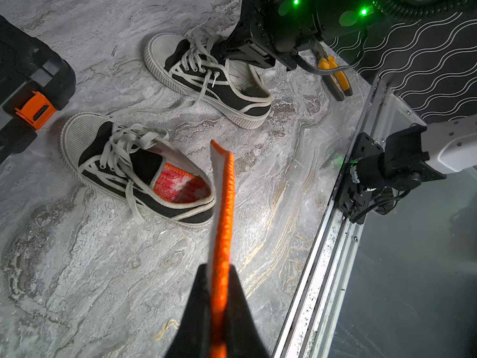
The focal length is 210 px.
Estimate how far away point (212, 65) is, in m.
0.378
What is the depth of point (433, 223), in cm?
50.6
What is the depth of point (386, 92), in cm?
59.2
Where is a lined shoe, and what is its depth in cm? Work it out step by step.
Pixel: (130, 174)
Opposite edges: (70, 117), (210, 219)
Span in pixels = sqrt((210 - 70)**2 + (219 - 117)**2) = 173 px
Actual span ~ 23.4 cm
Distance from the camera = focal length * actual span / span in pixels = 210 * 23.4 / 173 = 28.4 cm
